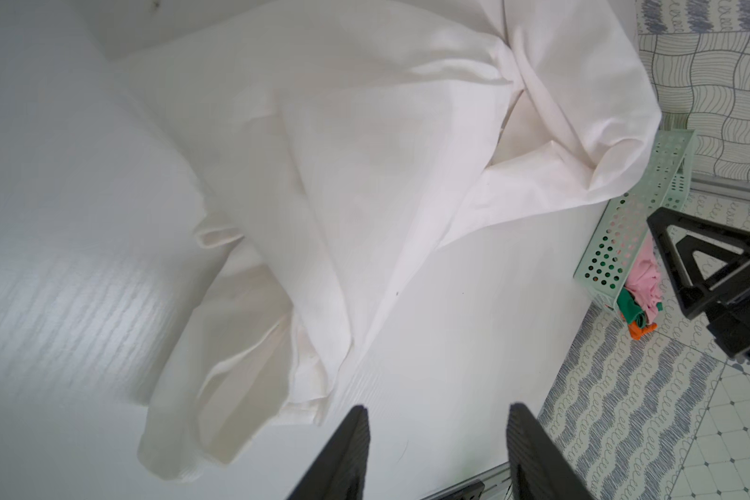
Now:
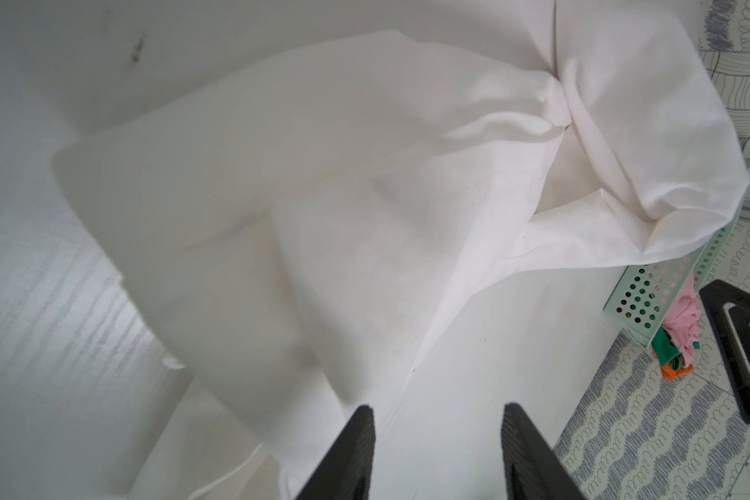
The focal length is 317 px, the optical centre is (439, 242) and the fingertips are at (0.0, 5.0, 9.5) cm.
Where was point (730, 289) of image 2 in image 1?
[671, 213]
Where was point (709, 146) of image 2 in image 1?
[627, 86]
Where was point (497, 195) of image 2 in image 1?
[458, 130]
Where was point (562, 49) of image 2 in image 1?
[510, 21]
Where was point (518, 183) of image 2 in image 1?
[475, 122]
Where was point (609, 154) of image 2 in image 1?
[555, 109]
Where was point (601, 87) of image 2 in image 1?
[543, 50]
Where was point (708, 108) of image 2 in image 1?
[626, 57]
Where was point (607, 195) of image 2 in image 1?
[556, 146]
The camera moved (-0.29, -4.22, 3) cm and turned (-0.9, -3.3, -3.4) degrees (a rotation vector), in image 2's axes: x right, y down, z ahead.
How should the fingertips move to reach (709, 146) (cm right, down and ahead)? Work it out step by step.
Match in image 1: (627, 86)
Lens distortion: small, but non-square pixels can throw off triangulation
Depth by eye ≈ 16.9 cm
Right of the camera ≈ 14.5 cm
Down from the camera ≈ -4.8 cm
From the fingertips = (right, down, depth) - fingertips = (14.5, -4.8, 16.9) - (0.0, 5.0, 9.5) = (14.5, -9.8, 7.4) cm
Is that point where the fingertips would close? no
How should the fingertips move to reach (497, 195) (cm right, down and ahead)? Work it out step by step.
Match in image 1: (458, 130)
Lens distortion: small
Corrected for the turn = (458, 130) rotated by (0.9, 3.3, 3.4) degrees = (483, 126)
Parallax in y = 126 - 195 = -69 px
Pixels from centre = 126 - 242 = -116 px
Depth = (focal length * move down - pixels from centre * move ahead) / parallax = (317 * (-4.22) - (-116) * 3) / (-69) = (-1337.74 - (-348)) / (-69) = -989.74 / (-69) = 14.3 cm
Right of the camera = (x - centre x) * depth / focal length = (497 - 439) * 14.3 / 317 = 2.6 cm
Down from the camera = (y - centre y) * depth / focal length = (195 - 242) * 14.3 / 317 = -2.1 cm
From the fingertips = (right, down, depth) - fingertips = (2.6, -2.1, 14.3) - (0.0, 5.0, 9.5) = (2.6, -7.1, 4.8) cm
Is that point where the fingertips would close? no
